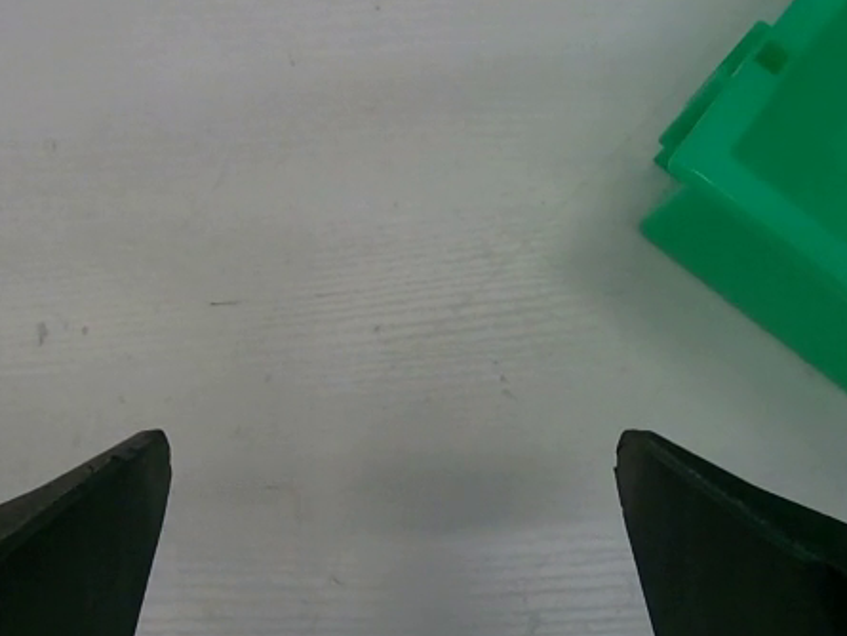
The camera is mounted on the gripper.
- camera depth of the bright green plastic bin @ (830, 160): 24.1 cm.
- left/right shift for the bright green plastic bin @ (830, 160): Right 14.0 cm.
